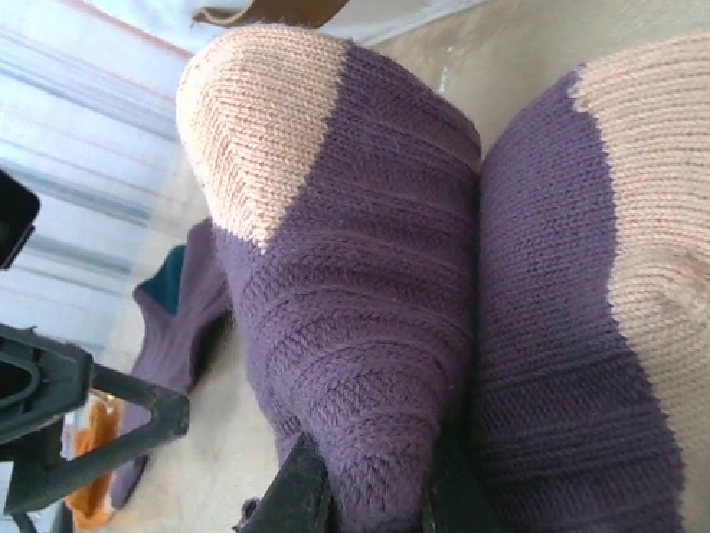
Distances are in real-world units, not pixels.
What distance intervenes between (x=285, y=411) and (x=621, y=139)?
0.063 meters

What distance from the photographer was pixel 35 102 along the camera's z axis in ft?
2.164

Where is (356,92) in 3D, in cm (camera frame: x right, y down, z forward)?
(0.0, -2.9, 9.3)

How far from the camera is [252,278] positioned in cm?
8.5

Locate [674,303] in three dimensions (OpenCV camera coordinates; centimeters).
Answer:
(4.1, 0.5, 7.2)

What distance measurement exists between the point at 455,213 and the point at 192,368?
0.222 metres

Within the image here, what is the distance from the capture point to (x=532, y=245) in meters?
0.089

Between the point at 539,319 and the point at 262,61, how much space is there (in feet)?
0.196

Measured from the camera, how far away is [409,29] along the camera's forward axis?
18.5cm

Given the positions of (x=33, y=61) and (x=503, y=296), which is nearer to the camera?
(x=503, y=296)

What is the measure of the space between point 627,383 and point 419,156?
0.048 meters

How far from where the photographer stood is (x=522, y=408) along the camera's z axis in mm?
85

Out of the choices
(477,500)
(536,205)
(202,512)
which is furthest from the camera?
(202,512)

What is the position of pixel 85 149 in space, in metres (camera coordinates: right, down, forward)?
(-0.326, -0.142, 0.687)

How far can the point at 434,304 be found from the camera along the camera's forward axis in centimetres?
9.0

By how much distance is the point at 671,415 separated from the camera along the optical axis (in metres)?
0.072

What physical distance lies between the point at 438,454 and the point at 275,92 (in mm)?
59

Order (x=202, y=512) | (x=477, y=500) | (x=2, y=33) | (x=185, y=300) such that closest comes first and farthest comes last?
(x=477, y=500) < (x=202, y=512) < (x=185, y=300) < (x=2, y=33)

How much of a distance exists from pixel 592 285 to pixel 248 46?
0.213ft

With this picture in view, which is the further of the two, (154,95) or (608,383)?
(154,95)

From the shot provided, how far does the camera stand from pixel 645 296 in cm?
7.4

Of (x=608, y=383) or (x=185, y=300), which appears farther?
(x=185, y=300)

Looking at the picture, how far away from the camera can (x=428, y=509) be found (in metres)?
0.067
